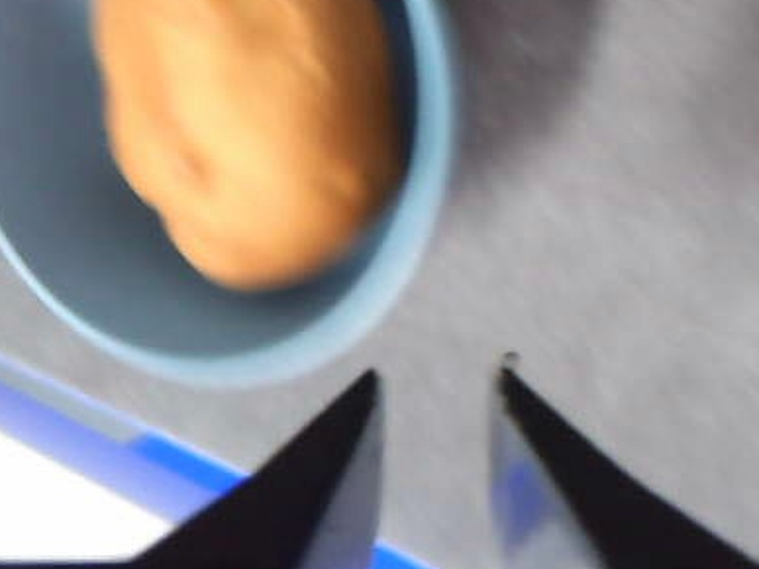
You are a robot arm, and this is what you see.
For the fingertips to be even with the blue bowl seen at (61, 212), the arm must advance 9 cm.
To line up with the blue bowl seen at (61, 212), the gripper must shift left.
